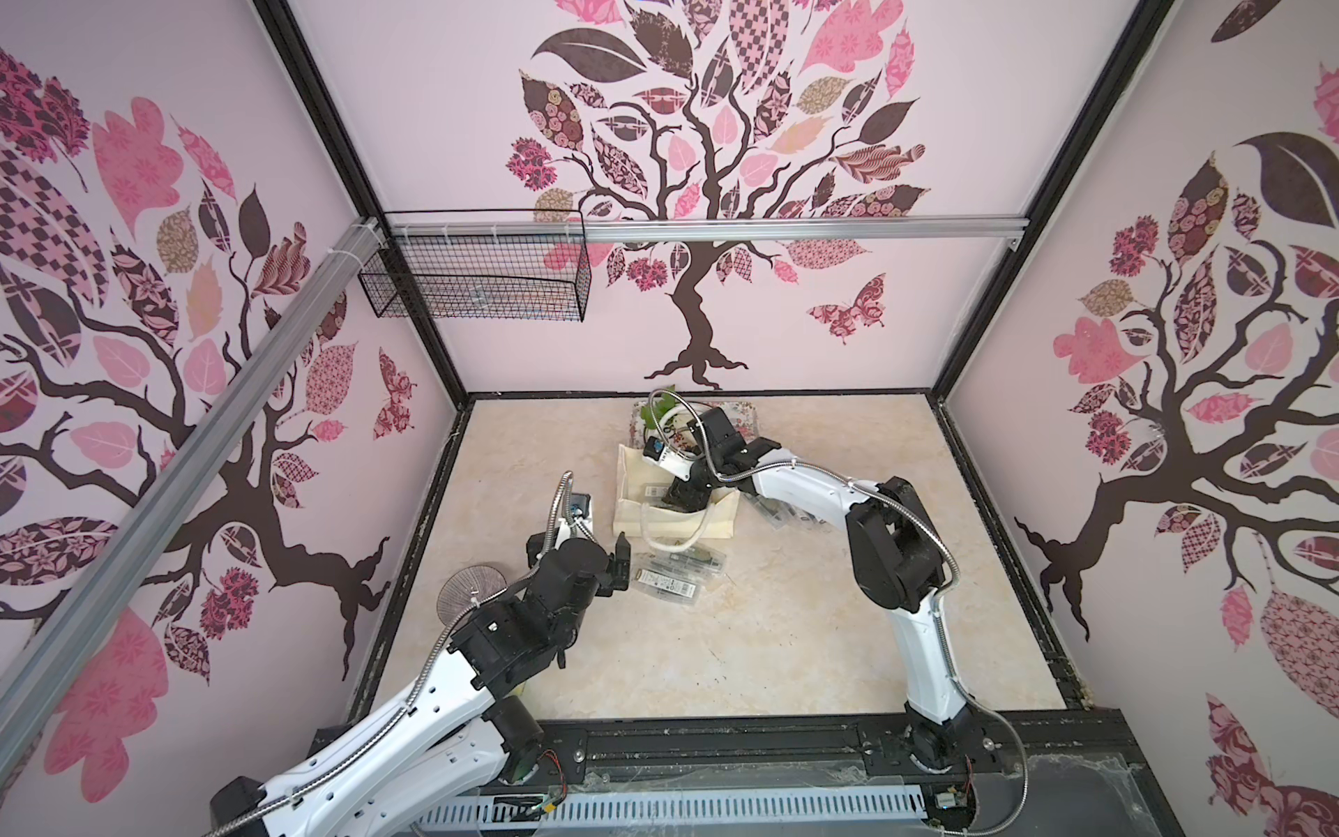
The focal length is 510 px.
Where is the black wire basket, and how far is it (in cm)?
(426, 272), 97.7 cm
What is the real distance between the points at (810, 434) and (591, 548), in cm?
72.4
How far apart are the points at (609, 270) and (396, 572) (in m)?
0.736
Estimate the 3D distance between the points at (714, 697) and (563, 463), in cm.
55.9
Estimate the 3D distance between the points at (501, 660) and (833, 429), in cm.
89.4
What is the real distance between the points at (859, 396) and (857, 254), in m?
0.351
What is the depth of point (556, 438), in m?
1.166
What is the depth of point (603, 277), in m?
1.040
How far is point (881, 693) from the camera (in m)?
0.810
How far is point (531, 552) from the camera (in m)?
0.678
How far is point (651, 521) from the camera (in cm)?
100.6
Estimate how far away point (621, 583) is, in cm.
69.2
